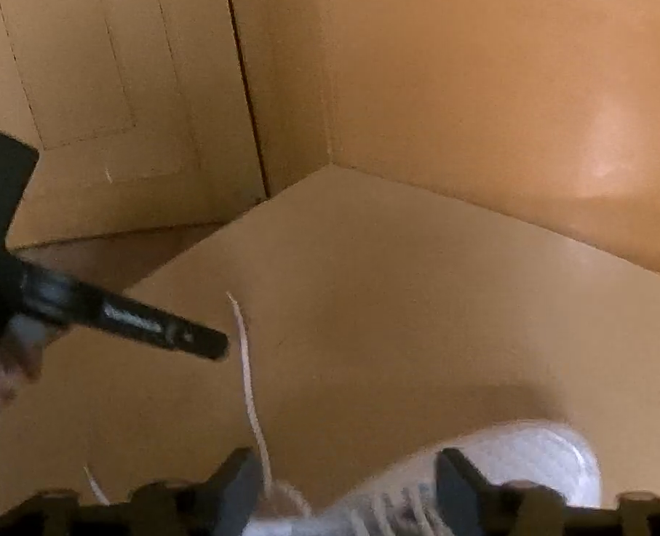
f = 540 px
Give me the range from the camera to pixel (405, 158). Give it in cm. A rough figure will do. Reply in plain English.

Pixel (405, 158) has a depth from the camera of 56 centimetres.

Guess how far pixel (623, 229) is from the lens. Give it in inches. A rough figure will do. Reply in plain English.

Pixel (623, 229) lies at roughly 19 inches from the camera.

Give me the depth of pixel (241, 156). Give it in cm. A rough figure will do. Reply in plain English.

From where the picture was taken, pixel (241, 156) is about 107 centimetres away.

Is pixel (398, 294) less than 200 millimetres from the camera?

nope

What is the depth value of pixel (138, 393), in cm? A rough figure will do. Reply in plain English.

The camera is separated from pixel (138, 393) by 38 centimetres.

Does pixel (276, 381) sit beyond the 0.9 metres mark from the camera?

nope

